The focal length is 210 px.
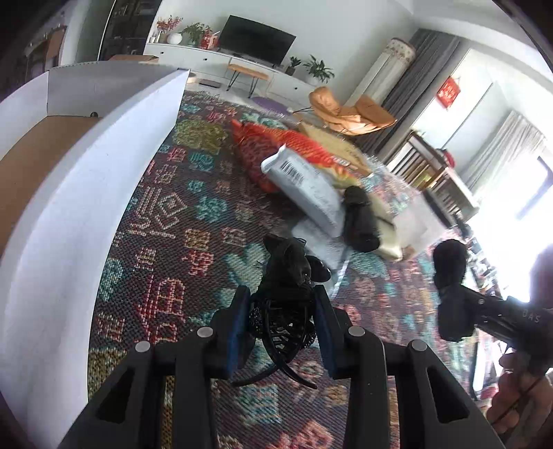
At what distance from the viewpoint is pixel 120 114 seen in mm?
99

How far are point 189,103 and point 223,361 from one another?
468 mm

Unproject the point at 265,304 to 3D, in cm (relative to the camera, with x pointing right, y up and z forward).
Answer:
(-0.8, -3.6, 11.2)

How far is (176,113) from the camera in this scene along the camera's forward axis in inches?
10.43

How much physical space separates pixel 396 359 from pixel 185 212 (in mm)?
214

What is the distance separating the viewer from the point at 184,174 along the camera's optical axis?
0.769 feet

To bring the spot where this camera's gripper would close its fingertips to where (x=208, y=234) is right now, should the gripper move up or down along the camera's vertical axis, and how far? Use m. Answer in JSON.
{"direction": "up", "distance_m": 0.038}

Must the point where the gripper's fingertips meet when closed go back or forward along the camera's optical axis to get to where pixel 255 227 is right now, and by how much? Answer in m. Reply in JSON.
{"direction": "forward", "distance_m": 0.107}

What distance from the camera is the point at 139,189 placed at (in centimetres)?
19.3

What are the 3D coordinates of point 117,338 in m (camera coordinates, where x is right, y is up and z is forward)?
(-0.120, -0.074, 0.110)

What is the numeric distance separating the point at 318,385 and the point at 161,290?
16.0cm

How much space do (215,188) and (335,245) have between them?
16.3 cm

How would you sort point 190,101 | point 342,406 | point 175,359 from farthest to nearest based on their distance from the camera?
point 190,101 → point 342,406 → point 175,359

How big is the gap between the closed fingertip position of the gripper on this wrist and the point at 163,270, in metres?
0.10

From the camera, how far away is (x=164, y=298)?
0.15 meters

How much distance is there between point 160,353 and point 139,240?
0.439ft

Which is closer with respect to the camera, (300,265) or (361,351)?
(361,351)

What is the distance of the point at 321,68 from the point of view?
6.740ft

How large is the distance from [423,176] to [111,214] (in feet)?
8.39

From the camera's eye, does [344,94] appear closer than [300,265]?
No

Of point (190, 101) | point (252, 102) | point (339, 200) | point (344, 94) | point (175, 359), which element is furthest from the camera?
point (344, 94)

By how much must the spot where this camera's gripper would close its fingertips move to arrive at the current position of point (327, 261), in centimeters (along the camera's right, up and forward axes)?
(5.5, 0.8, 11.1)

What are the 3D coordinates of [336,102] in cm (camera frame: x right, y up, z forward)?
(60.2, 143.4, 186.6)

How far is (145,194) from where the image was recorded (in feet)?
0.64

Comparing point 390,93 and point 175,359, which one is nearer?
point 175,359

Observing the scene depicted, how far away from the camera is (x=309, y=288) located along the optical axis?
0.393 ft

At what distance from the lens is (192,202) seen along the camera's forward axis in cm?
21.7
